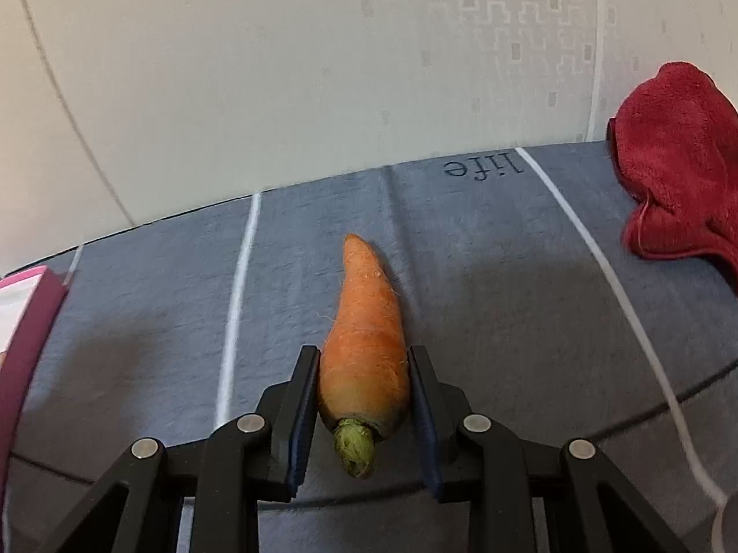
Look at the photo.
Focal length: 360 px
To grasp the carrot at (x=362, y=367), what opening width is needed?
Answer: roughly 0.027 metres
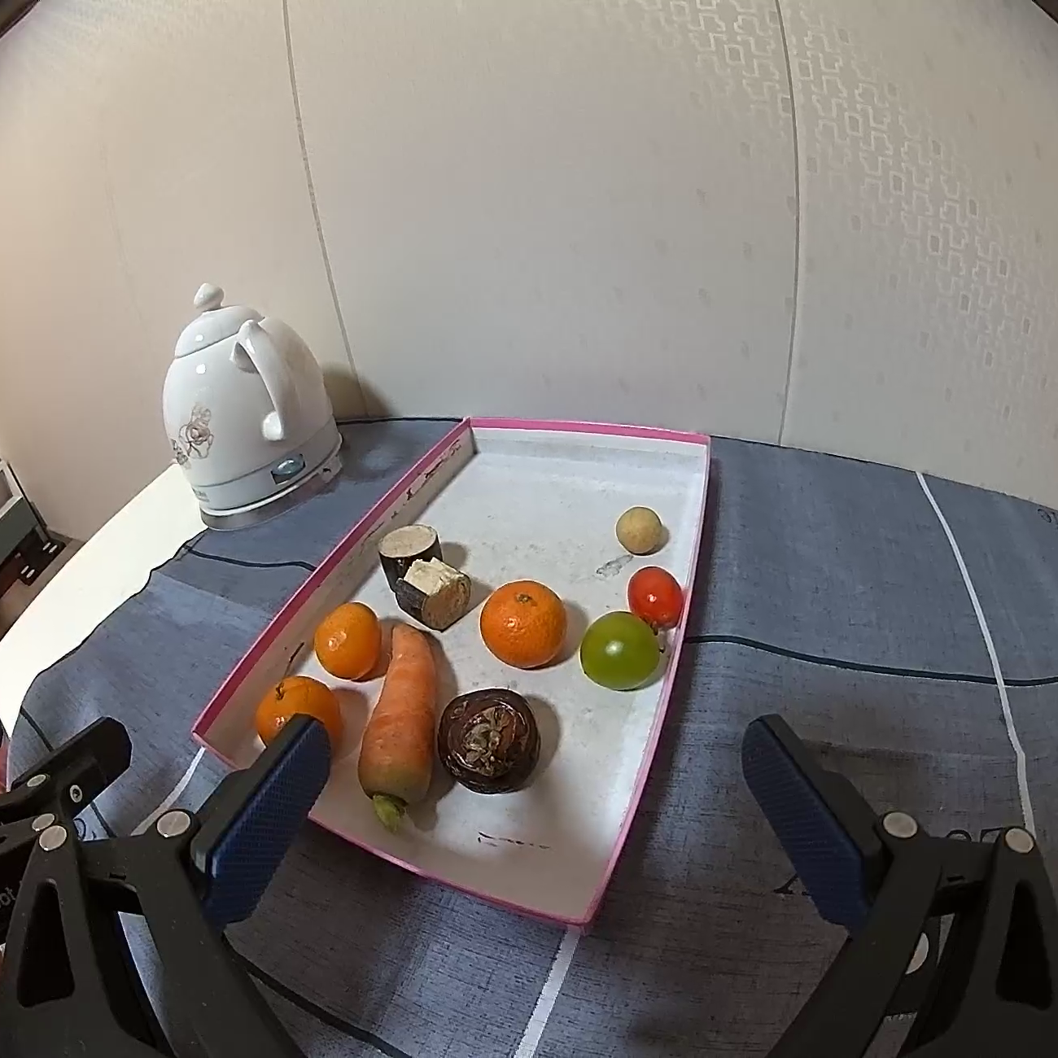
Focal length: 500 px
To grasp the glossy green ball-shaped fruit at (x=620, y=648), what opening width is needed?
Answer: roughly 0.033 metres
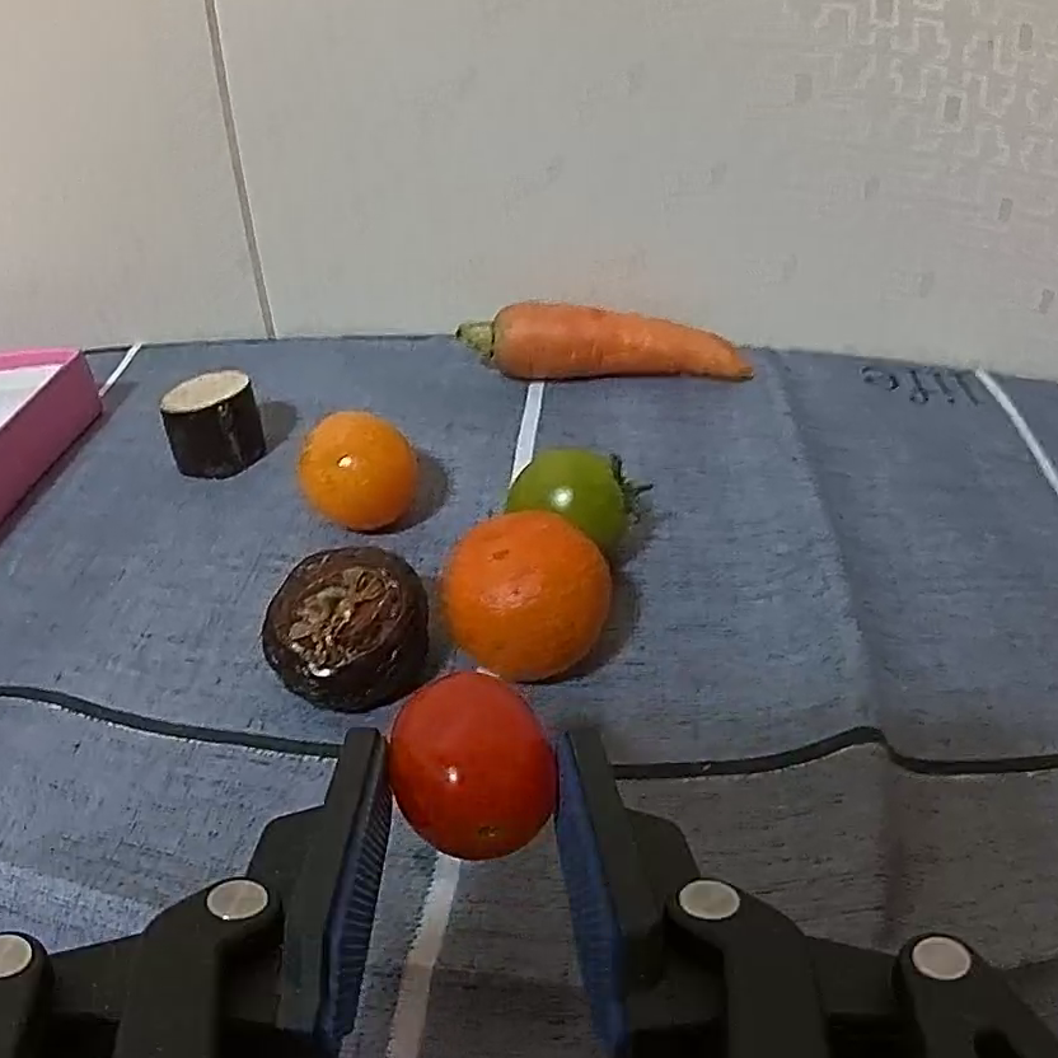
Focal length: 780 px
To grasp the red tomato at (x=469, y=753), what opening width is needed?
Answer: roughly 0.024 metres
